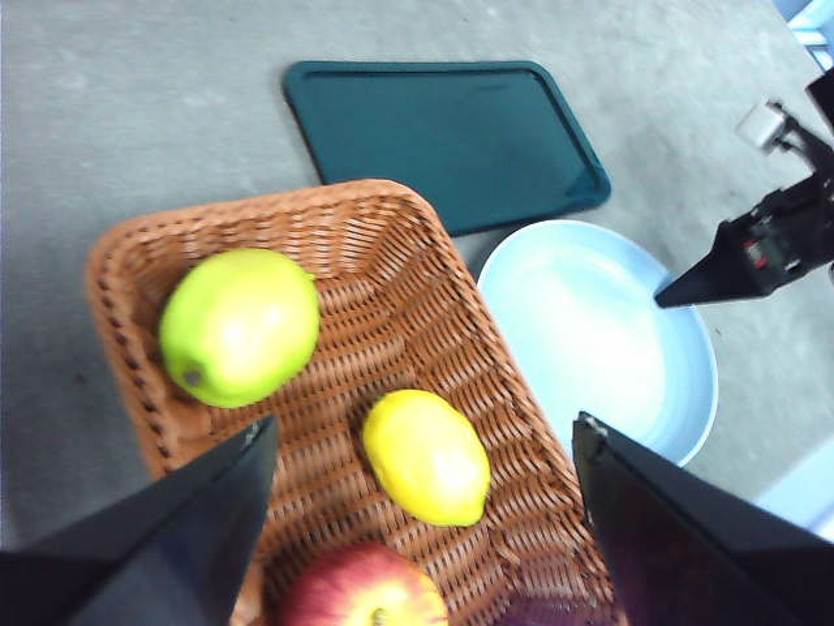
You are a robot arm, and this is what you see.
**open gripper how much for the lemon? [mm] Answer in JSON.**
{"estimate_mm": 58}

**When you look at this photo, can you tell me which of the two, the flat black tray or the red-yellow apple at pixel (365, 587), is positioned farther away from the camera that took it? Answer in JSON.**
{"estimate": "flat black tray"}

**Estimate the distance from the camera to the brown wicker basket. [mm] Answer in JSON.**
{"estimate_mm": 386}

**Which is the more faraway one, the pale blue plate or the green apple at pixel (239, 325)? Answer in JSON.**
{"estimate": "pale blue plate"}

